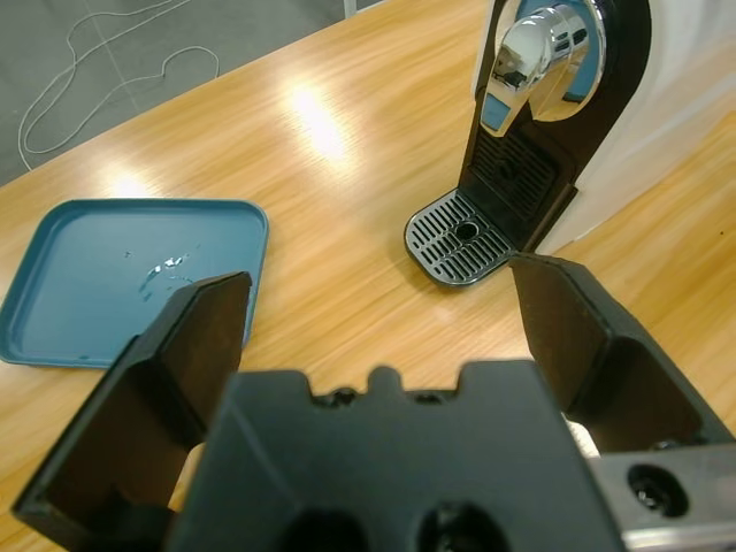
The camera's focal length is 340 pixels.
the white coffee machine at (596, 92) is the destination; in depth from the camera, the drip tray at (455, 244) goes closer
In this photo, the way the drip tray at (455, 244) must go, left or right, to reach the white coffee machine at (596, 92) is right.
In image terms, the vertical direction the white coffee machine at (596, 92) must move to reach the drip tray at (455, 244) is down.
